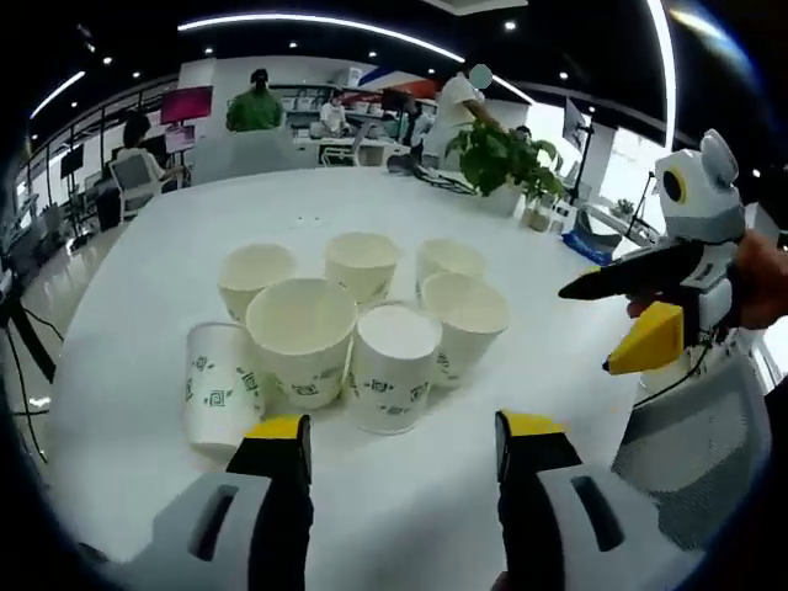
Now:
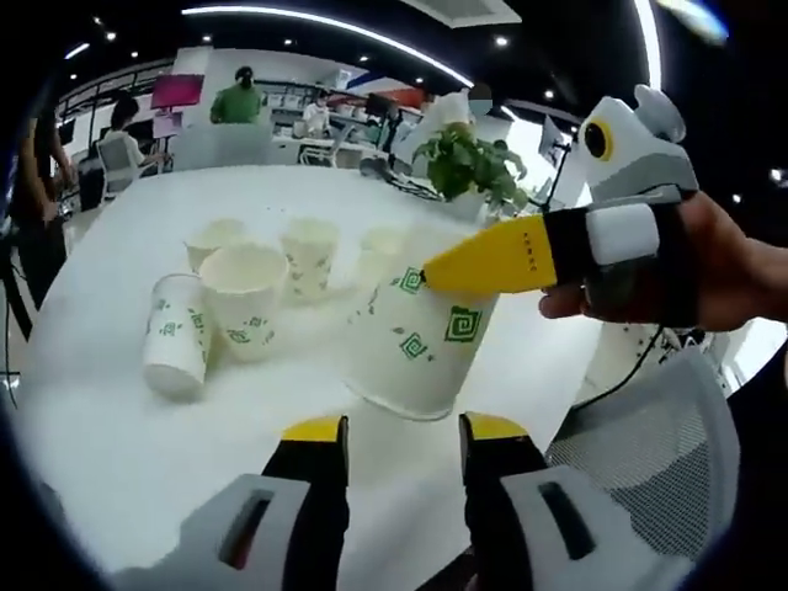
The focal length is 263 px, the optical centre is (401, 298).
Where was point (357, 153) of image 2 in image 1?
[379, 149]
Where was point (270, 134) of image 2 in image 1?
[289, 138]
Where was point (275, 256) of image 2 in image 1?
[330, 290]
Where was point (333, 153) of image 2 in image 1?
[354, 151]
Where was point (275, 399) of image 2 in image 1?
[349, 451]
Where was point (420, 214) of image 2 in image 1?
[458, 212]
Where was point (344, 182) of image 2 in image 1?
[373, 183]
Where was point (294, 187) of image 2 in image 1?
[324, 193]
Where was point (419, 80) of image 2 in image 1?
[431, 71]
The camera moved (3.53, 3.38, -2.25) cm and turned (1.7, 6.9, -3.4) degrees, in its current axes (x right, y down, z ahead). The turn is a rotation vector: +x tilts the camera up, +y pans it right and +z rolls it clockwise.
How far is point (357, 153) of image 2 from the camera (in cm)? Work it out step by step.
Match in image 1: (379, 149)
Lens distortion: too large to triangulate
Depth ≈ 267.2 cm
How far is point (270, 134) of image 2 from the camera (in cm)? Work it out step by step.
Match in image 1: (289, 138)
Lens distortion: too large to triangulate
Depth ≈ 83.8 cm
